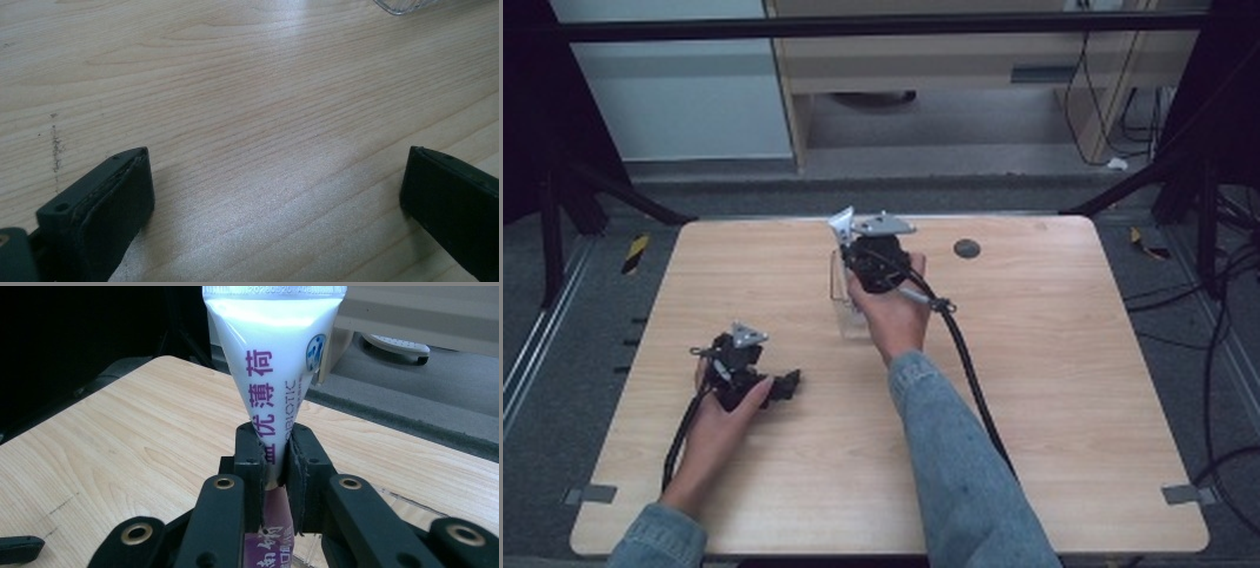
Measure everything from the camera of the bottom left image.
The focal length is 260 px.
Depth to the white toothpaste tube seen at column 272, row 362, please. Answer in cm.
That's 7.7 centimeters.
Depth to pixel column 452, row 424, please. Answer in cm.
That's 116.3 centimeters.
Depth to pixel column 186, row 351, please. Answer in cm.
That's 140.5 centimeters.
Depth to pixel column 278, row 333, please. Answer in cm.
That's 7.2 centimeters.
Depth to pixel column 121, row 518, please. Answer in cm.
That's 24.1 centimeters.
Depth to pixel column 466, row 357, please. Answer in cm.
That's 158.2 centimeters.
